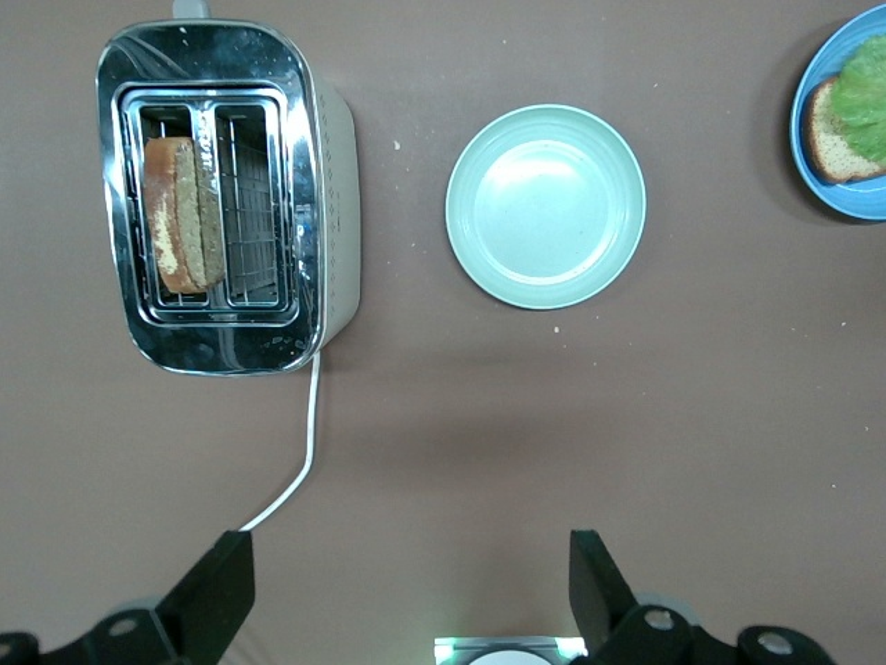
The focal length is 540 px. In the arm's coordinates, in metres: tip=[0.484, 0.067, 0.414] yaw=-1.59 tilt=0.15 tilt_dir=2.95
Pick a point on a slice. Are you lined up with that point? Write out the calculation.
Slice: at (180, 194)
Spot straight below the gripper: (447, 304)
Error right in the picture ~ -0.165 m
Error up in the picture ~ 0.112 m
Picture right, in the arm's axes = (cos(yaw), sin(yaw)) = (cos(-1.59), sin(-1.59)) = (-0.019, -1.000)
Picture up, in the arm's axes = (-sin(yaw), cos(yaw)) = (1.000, -0.019)
Move = error right * picture right + error up * picture up = -0.165 * (-0.019, -1.000) + 0.112 * (1.000, -0.019) = (0.115, 0.163) m
Goal = tip + move = (0.484, 0.067) + (0.115, 0.163) = (0.599, 0.230) m
Length of the move = sqrt(0.115**2 + 0.163**2) = 0.199 m
Lined up (within 0.02 m)? 0.199 >= 0.02, so no
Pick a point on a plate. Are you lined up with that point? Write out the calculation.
Plate: at (546, 197)
Spot straight below the gripper: (447, 304)
Error right in the picture ~ 0.102 m
Error up in the picture ~ 0.109 m
Picture right, in the arm's axes = (cos(yaw), sin(yaw)) = (cos(-1.59), sin(-1.59)) = (-0.019, -1.000)
Picture up, in the arm's axes = (-sin(yaw), cos(yaw)) = (1.000, -0.019)
Move = error right * picture right + error up * picture up = 0.102 * (-0.019, -1.000) + 0.109 * (1.000, -0.019) = (0.107, -0.104) m
Goal = tip + move = (0.484, 0.067) + (0.107, -0.104) = (0.591, -0.037) m
Length of the move = sqrt(0.107**2 + (-0.104)**2) = 0.149 m
Lined up (within 0.02 m)? 0.149 >= 0.02, so no
